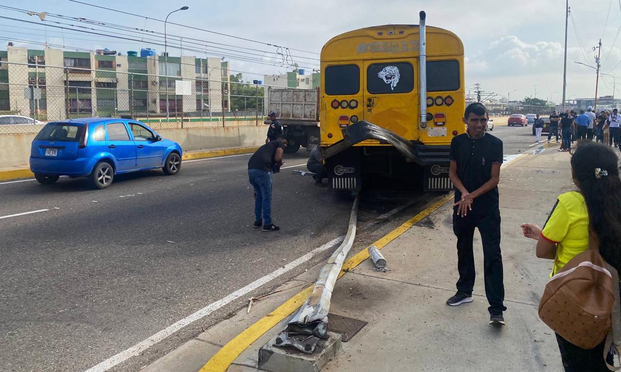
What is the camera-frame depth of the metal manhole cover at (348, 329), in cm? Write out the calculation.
Edge pixels: (328, 315), (367, 323)
Real size parallel to the image plane ≈ 33.1 cm
Size in the image = √((367 − 328)² + (323 − 315)²) = 40 px
Focal length ≈ 520 px
Depth = focal length × real size ÷ size in the image = 520 × 33.1 ÷ 40 = 430.3 cm
